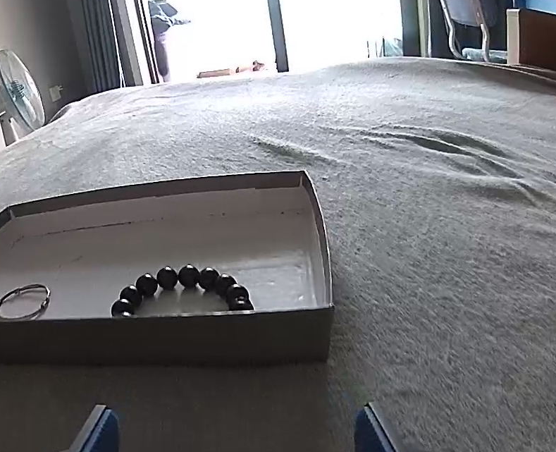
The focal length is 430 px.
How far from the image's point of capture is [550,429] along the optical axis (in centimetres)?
16.1

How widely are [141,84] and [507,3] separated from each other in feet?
6.84

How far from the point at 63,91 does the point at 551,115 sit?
2478 millimetres

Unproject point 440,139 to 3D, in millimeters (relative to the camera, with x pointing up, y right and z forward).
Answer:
(117, 210, 529)

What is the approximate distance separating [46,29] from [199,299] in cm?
256.7

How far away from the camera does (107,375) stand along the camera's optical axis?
0.698ft

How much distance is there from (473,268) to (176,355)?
0.670 feet

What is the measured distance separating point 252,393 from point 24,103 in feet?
6.20

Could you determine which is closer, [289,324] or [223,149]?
[289,324]

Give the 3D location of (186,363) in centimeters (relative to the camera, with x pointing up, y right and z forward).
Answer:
(-7.1, -4.8, 21.5)

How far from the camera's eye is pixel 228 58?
9.457 ft

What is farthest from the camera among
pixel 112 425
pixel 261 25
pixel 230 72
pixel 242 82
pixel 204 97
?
pixel 230 72

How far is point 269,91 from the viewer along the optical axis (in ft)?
2.88

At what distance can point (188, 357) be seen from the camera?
0.696 ft

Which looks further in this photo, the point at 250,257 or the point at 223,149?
the point at 223,149

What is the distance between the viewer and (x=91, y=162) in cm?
57.9

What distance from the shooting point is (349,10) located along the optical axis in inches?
96.62

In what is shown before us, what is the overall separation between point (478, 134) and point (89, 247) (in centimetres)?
51.7

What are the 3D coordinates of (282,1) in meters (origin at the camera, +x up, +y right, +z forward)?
(1.438, 0.060, 2.498)

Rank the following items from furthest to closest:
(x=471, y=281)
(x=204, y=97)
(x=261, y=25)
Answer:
(x=261, y=25)
(x=204, y=97)
(x=471, y=281)

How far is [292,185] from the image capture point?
0.37m

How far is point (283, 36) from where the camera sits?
2551 millimetres
